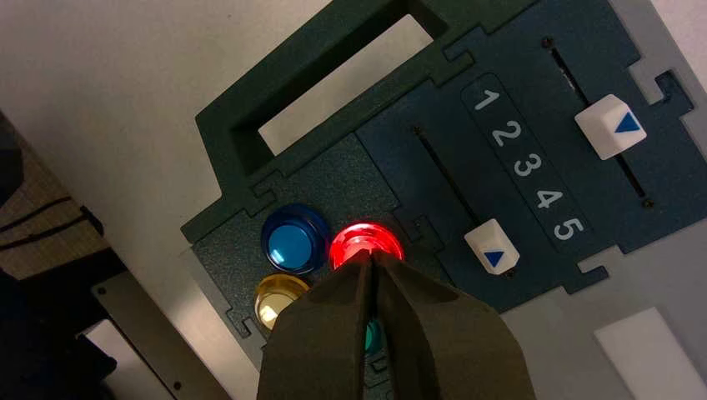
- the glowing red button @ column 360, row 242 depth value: 14.8 cm.
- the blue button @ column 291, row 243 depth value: 15.3 cm.
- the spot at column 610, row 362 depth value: 14.5 cm.
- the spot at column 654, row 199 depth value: 12.9 cm.
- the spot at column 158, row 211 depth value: 27.6 cm.
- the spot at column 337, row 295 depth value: 9.3 cm.
